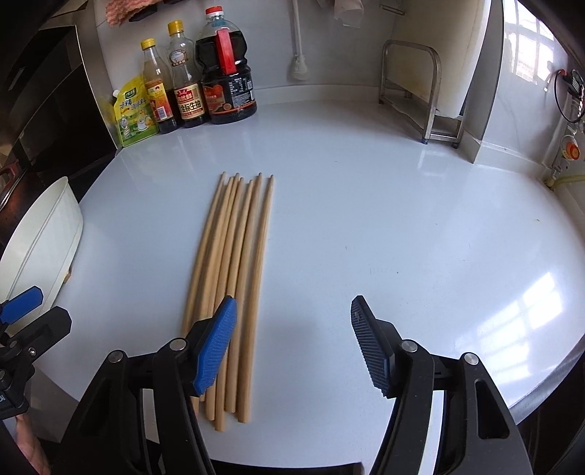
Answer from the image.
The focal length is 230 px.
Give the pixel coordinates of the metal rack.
column 424, row 91
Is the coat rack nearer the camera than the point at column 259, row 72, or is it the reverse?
I can't spot any coat rack.
